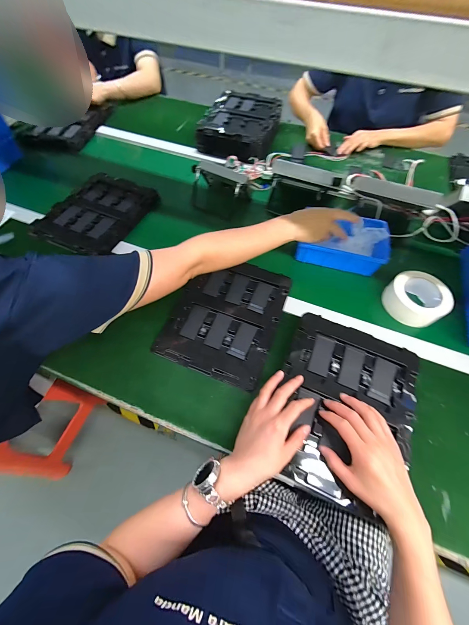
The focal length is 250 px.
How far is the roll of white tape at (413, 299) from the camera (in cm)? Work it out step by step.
Opposite edges: (381, 300), (454, 300)
True size ≈ 16.0 cm
Size in pixels = 454 - 381 = 73 px
Depth = focal length × true size / size in pixels = 250 × 16.0 / 73 = 54.8 cm
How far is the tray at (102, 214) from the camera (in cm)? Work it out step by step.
Opposite edges: (30, 231), (159, 196)
True size ≈ 36.5 cm
Size in pixels = √((159 - 30)² + (231 - 196)²) = 134 px
Depth = focal length × true size / size in pixels = 250 × 36.5 / 134 = 68.1 cm
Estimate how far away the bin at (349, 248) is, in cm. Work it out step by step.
Opposite edges: (298, 243), (388, 262)
True size ≈ 22.2 cm
Size in pixels = √((388 - 298)² + (262 - 243)²) = 92 px
Depth = focal length × true size / size in pixels = 250 × 22.2 / 92 = 60.3 cm
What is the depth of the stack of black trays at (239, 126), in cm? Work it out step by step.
Opposite edges: (196, 126), (278, 126)
True size ≈ 27.4 cm
Size in pixels = 278 - 196 = 82 px
Depth = focal length × true size / size in pixels = 250 × 27.4 / 82 = 83.5 cm
